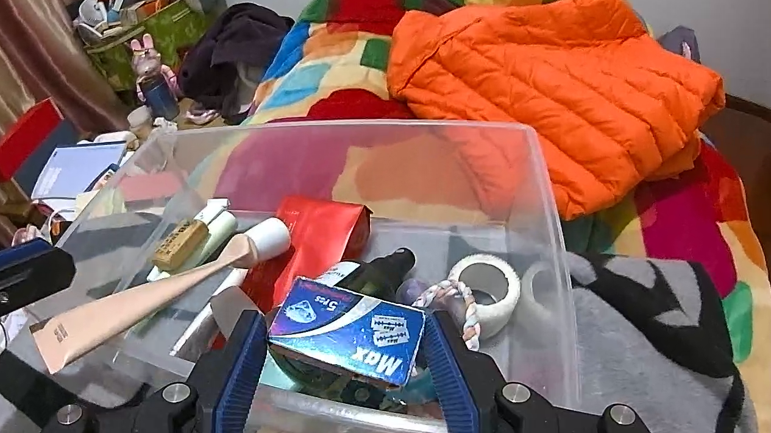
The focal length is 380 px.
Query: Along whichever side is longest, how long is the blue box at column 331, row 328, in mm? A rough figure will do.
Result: 47 mm
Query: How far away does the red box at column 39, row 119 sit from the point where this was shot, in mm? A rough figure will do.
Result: 795 mm
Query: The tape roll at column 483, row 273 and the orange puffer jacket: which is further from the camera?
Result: The orange puffer jacket
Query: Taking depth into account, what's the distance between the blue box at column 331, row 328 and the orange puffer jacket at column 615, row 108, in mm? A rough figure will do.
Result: 383 mm
